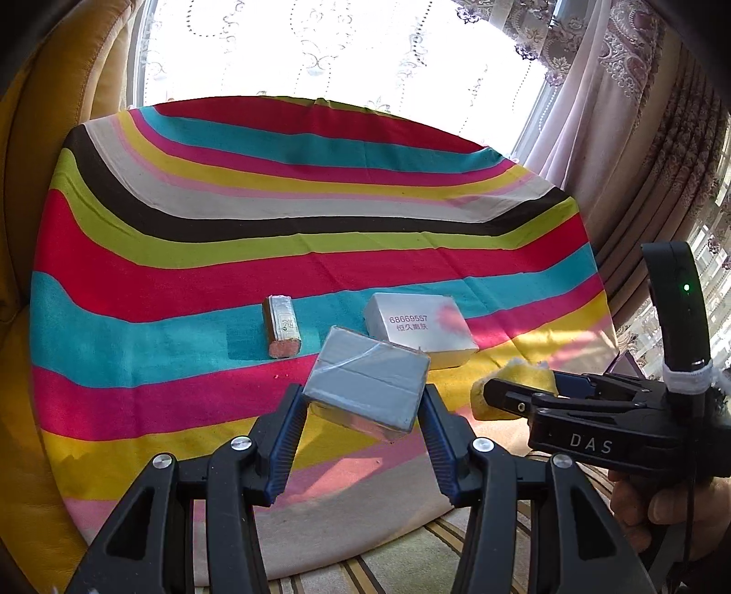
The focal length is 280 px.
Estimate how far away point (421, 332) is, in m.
0.23
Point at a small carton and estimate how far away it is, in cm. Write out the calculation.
Pixel: (430, 324)
Edges: (367, 329), (471, 333)
Apparent span = sqrt((471 - 367)^2 + (333 - 329)^2) = 104 px
True span ≈ 9.5 cm
Depth = focal length * true span / apparent span = 280 * 9.5 / 104 = 25.6 cm
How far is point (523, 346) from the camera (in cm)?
30.6
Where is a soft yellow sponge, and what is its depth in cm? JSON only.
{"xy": [534, 376], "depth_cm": 16.2}
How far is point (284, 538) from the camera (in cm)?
13.1
